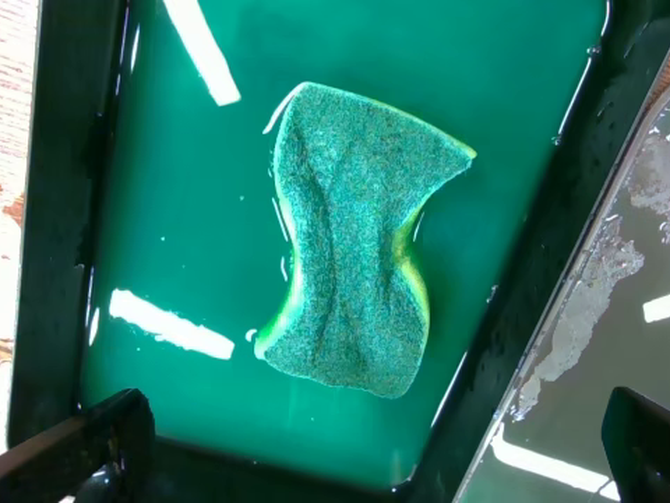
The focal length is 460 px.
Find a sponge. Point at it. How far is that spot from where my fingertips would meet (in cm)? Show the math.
Where the fingertips would meet: at (375, 413), depth ≈ 9.5 cm
Sponge: at (365, 161), depth ≈ 15.7 cm
Ahead = object depth - fingertip depth = 15.7 - 9.5 = 6.2 cm
Right of the fingertips ≈ -0.4 cm
Down from the fingertips ≈ -6.5 cm
Total distance = sqrt(ahead^2 + right^2 + down^2) = sqrt(6.2^2 + (-0.4)^2 + (-6.5)^2) = 9.0 cm
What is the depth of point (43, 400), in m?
0.192
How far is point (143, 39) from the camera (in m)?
0.170
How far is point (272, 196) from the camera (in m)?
0.190
